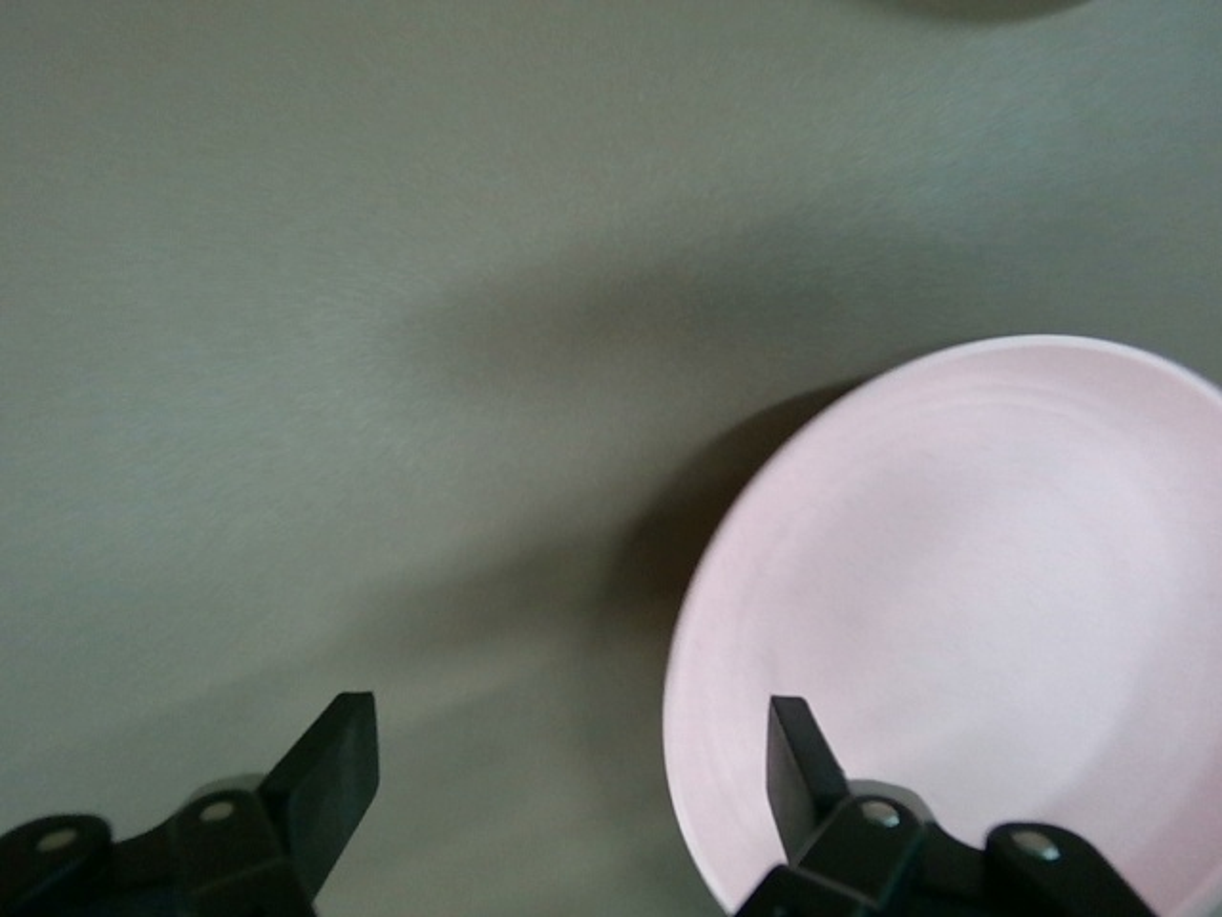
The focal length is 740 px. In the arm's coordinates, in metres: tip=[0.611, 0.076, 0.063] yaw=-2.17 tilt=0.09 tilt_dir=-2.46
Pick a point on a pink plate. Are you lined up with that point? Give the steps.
Pink plate: pixel (974, 562)
Spot straight below the gripper: (566, 655)
Gap right in the picture ≈ 0.125 m
Gap up in the picture ≈ 0.024 m
Picture right, in the arm's axes = (cos(yaw), sin(yaw)) = (cos(-2.17), sin(-2.17)) = (-0.564, -0.826)
Picture up, in the arm's axes = (-sin(yaw), cos(yaw)) = (0.826, -0.564)
Move = gap right · picture right + gap up · picture up = 0.125 · (-0.564, -0.826) + 0.024 · (0.826, -0.564) = (-0.051, -0.117) m
Goal = tip + move = (0.611, 0.076) + (-0.051, -0.117) = (0.560, -0.041) m
Distance to move = √((-0.051)² + (-0.117)²) = 0.128 m
Lined up (within 0.02 m)? 0.128 ≥ 0.02, so no
